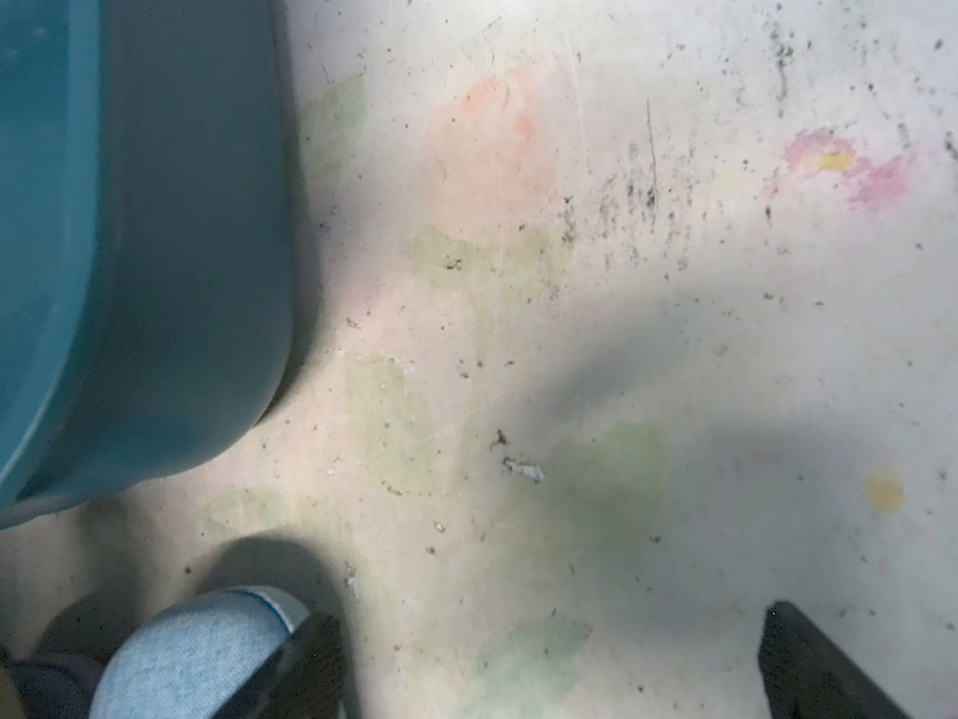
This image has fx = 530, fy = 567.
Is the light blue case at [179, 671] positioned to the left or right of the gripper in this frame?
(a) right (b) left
(b) left
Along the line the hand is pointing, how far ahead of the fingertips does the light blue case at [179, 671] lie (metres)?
0.014 m
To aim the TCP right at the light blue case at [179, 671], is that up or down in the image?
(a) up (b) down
(b) down
